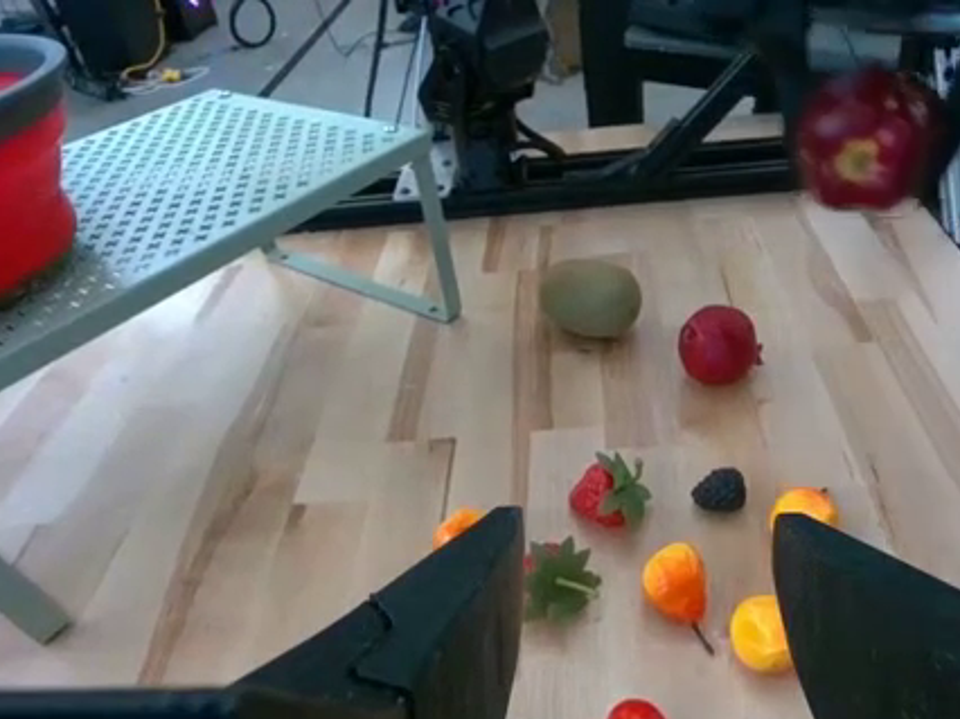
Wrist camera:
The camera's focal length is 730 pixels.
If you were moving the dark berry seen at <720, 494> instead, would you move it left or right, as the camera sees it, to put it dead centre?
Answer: left
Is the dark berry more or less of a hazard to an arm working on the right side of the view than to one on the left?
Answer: more
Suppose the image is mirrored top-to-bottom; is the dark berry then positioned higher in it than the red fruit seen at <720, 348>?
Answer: yes
